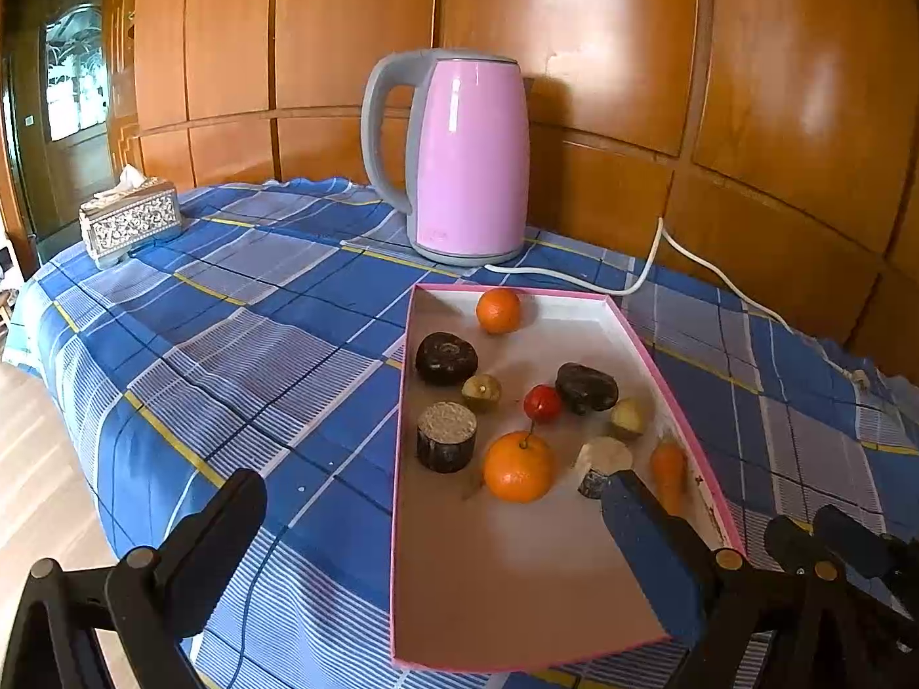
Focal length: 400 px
A straight line from the small carrot at (667,459) to the shallow pink-rimmed white tray at (496,586) would be 13.6 cm long.
The image puts the cherry tomato at a depth of 25.6 cm.
Side to side, the width of the big orange at (518,462) is about 3.9 cm.
The big orange at (518,462) lies at roughly 20.4 cm from the camera.
